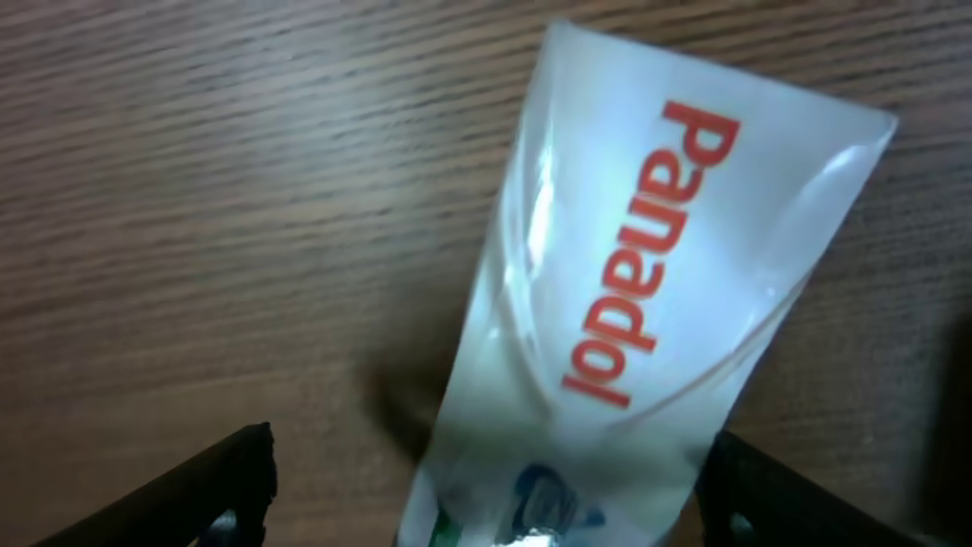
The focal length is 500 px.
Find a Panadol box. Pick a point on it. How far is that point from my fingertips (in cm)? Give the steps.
Where the fingertips would meet: at (482, 449), depth ≈ 9.5 cm
Panadol box: at (637, 306), depth ≈ 7.9 cm
Ahead = object depth − fingertip depth = 7.9 − 9.5 = -1.6 cm
Right of the fingertips ≈ 2.5 cm
Down from the fingertips ≈ -2.9 cm
Distance = √(ahead² + right² + down²) = √((-1.6)² + 2.5² + (-2.9)²) = 4.1 cm
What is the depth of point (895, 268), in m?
0.099
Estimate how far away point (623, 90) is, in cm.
7.2
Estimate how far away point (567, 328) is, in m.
0.082
